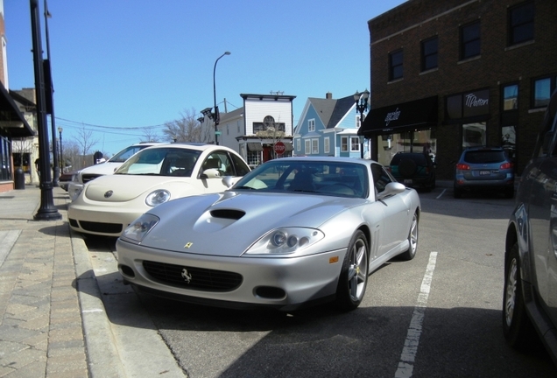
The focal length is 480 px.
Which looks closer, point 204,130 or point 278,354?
point 278,354

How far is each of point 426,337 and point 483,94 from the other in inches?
784

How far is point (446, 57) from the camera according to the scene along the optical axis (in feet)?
74.7

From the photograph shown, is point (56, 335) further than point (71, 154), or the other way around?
point (71, 154)

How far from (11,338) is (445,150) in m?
22.2

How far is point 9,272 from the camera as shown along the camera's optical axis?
484cm

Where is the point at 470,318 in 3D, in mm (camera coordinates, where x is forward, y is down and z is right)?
(4020, 1080, 1608)

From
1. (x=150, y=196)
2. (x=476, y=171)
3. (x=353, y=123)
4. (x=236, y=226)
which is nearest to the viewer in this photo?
(x=236, y=226)

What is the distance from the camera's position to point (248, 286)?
11.3ft

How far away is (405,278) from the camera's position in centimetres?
529

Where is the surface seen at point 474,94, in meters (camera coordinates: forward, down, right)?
(21.53, -4.26, 8.77)

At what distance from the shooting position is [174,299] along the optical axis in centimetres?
368

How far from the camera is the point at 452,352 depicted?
10.8 feet

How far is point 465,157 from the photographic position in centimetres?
1518

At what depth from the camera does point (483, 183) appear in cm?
1470

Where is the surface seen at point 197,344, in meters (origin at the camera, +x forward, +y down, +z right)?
(3.39, 1.10, -0.57)

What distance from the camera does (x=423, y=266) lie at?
19.4ft

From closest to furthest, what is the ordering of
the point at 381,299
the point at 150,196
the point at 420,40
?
1. the point at 381,299
2. the point at 150,196
3. the point at 420,40

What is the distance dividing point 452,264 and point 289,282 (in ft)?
11.0

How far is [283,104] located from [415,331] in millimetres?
51204

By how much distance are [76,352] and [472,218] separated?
9.41m

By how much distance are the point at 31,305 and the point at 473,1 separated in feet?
72.7

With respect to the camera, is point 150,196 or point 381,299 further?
point 150,196
